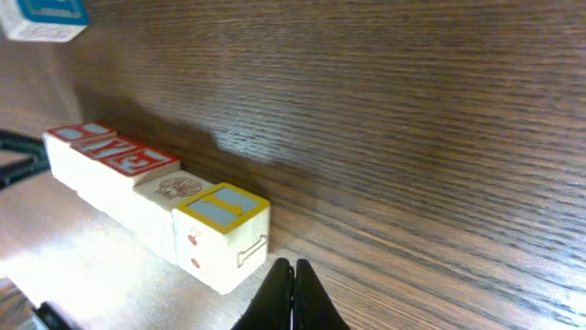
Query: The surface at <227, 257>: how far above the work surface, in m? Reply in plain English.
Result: Its height is 0.028 metres.
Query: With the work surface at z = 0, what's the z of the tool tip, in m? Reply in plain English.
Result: The tips are 0.029 metres up.
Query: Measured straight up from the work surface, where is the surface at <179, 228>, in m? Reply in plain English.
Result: Its height is 0.030 metres.
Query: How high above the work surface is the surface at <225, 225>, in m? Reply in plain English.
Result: Its height is 0.025 metres.
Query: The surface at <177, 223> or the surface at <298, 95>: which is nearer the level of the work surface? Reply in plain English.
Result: The surface at <298, 95> is lower.
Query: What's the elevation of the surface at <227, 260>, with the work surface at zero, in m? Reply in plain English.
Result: Its height is 0.028 metres.
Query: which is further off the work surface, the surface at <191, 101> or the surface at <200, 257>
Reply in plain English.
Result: The surface at <200, 257> is higher.
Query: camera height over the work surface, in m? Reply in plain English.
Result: It's 0.092 metres up.
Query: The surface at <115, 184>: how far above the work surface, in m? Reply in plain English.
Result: It's 0.030 metres up.
